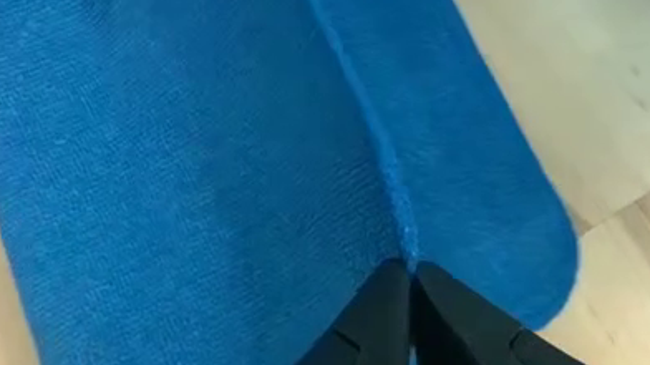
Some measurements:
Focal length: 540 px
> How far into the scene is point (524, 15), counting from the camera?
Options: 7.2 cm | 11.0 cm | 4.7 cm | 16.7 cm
16.7 cm
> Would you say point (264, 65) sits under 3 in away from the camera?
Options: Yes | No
No
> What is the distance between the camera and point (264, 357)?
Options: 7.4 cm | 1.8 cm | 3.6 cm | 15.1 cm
15.1 cm
